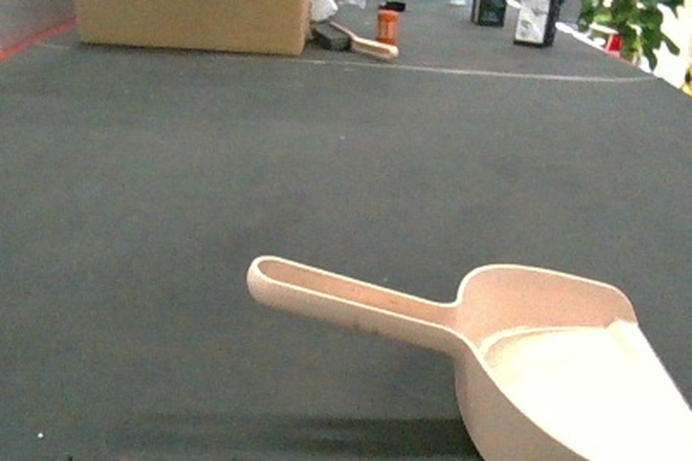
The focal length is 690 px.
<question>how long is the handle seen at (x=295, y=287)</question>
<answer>At full length, the handle seen at (x=295, y=287) measures close to 11.8cm.</answer>
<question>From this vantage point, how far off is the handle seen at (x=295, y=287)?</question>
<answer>The depth of the handle seen at (x=295, y=287) is 37.5cm.</answer>
